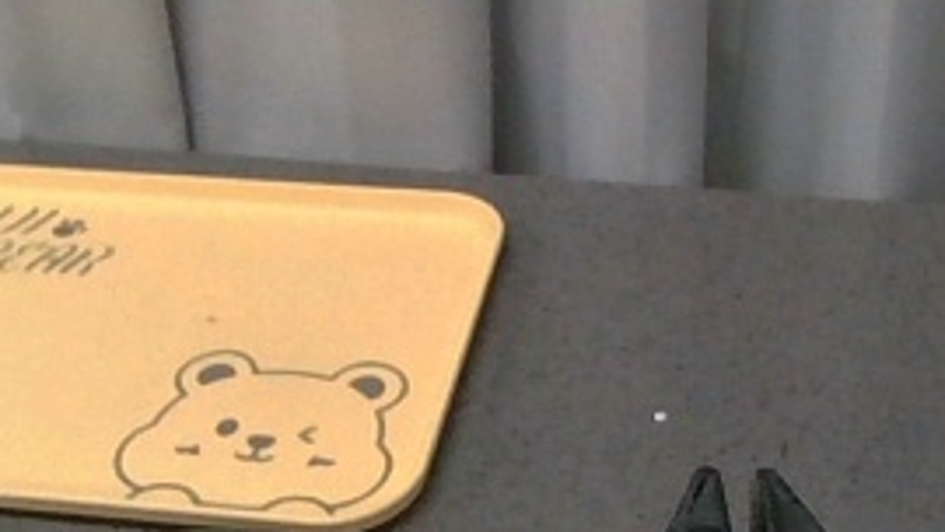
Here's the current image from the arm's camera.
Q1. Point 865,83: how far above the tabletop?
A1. Its height is 5.5 cm.

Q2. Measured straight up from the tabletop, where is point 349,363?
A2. It's 0.0 cm up.

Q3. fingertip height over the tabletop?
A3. The drop is 28.4 cm.

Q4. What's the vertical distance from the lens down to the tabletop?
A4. It's 35.4 cm up.

